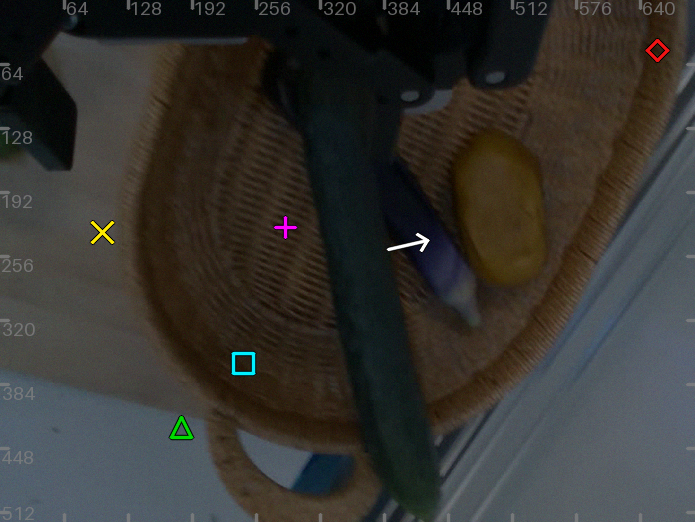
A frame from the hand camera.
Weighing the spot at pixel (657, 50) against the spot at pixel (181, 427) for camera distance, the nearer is the spot at pixel (657, 50).
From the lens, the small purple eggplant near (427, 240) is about 408 millimetres away.
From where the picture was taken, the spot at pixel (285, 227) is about 412 millimetres away.
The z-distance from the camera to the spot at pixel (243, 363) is 400 millimetres.
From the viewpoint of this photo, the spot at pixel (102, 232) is 391 millimetres away.
